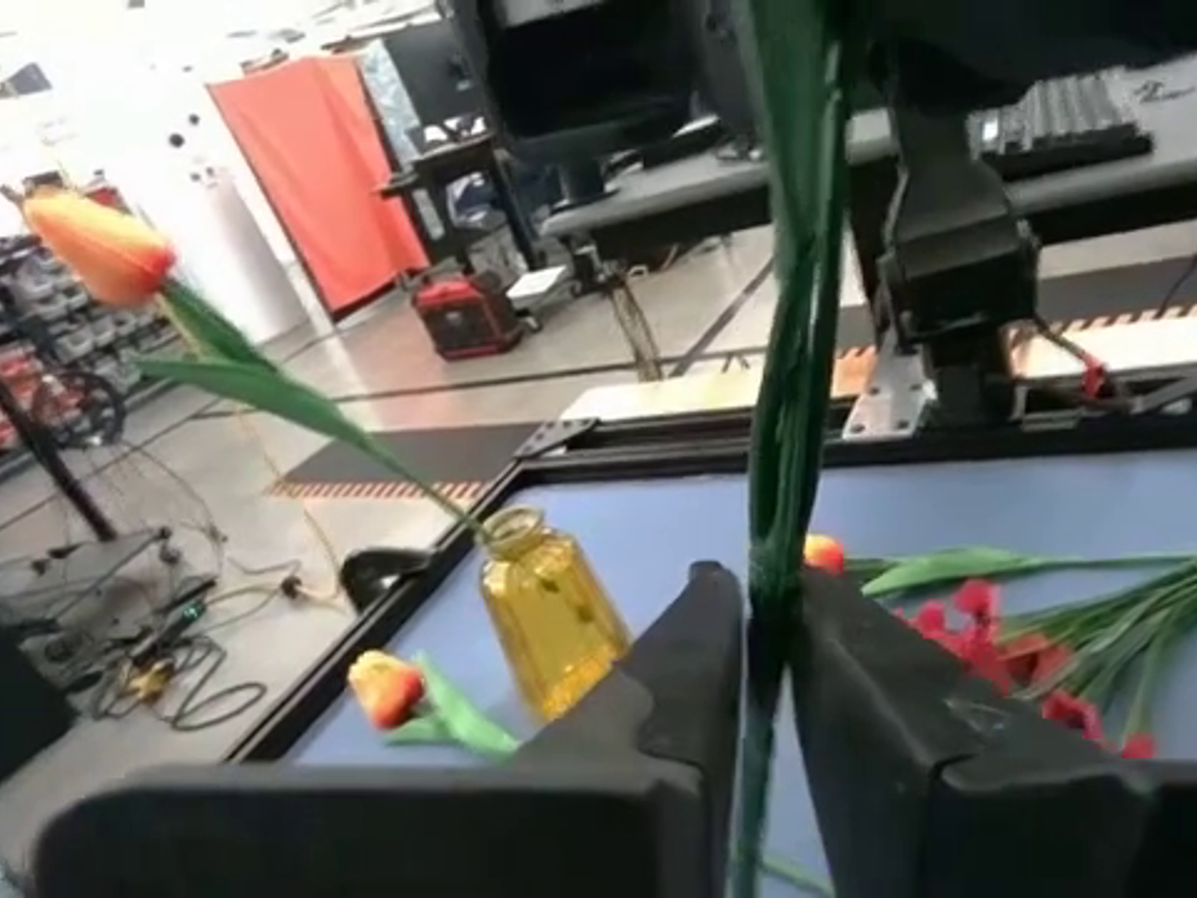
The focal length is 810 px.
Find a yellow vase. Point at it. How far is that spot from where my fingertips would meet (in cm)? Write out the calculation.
Where the fingertips would meet: at (765, 597), depth: about 11.0 cm
Yellow vase: at (559, 622), depth: about 40.2 cm
Ahead = object depth - fingertip depth = 40.2 - 11.0 = 29.2 cm
Right of the fingertips: about -7.5 cm
Down from the fingertips: about 6.3 cm
Distance = sqrt(ahead^2 + right^2 + down^2) = sqrt(29.2^2 + (-7.5)^2 + 6.3^2) = 30.8 cm
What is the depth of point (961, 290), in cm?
46.5
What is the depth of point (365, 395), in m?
4.183
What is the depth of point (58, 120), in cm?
450.0
